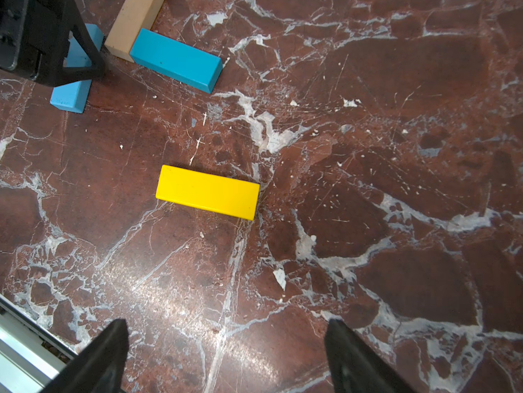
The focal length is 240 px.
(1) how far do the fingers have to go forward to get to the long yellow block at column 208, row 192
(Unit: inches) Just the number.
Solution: 5.0
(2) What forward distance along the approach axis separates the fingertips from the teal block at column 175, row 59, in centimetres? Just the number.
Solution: 19.8
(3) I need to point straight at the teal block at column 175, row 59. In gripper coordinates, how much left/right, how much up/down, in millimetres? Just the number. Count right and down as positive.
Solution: [-52, -91]
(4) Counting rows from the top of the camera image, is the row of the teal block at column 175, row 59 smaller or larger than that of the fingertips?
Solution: smaller
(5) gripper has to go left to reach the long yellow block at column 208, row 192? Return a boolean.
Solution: true
